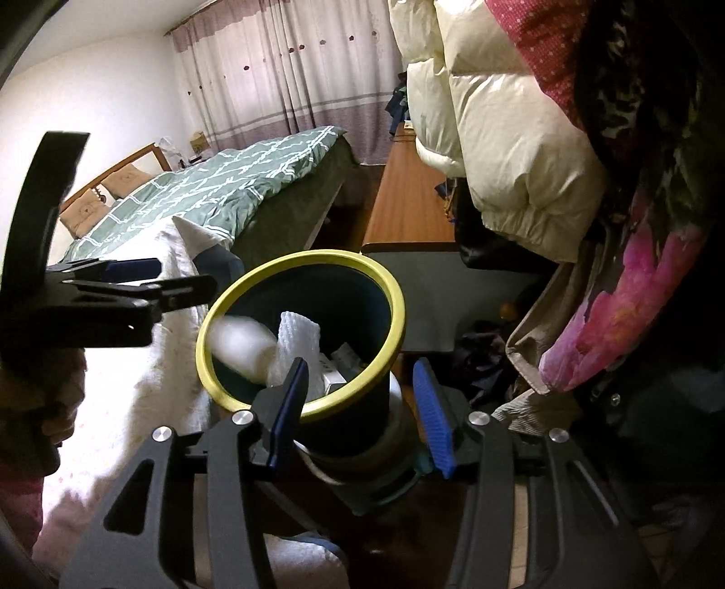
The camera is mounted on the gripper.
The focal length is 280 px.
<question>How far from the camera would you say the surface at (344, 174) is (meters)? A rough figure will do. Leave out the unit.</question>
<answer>1.8</answer>
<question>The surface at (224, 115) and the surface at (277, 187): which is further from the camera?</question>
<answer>surface at (224, 115)</answer>
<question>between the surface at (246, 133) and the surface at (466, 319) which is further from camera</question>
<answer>surface at (246, 133)</answer>
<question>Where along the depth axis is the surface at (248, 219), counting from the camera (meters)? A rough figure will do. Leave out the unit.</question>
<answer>0.9</answer>
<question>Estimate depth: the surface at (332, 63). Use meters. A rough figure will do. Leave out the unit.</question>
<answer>2.0</answer>
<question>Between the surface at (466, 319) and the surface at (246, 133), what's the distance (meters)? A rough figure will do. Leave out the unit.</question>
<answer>3.2</answer>
